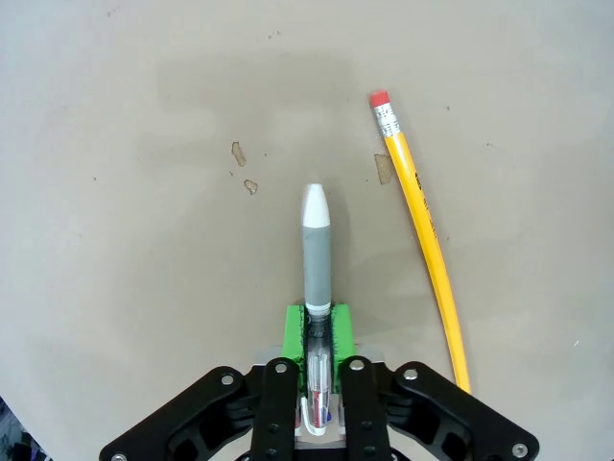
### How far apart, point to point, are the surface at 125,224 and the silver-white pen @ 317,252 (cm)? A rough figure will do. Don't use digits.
Nine centimetres

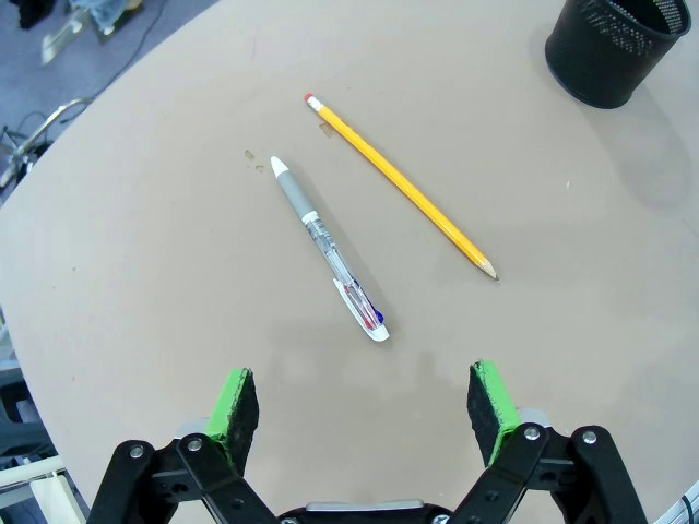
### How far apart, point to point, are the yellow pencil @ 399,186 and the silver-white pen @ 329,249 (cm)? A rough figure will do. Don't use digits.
Six centimetres

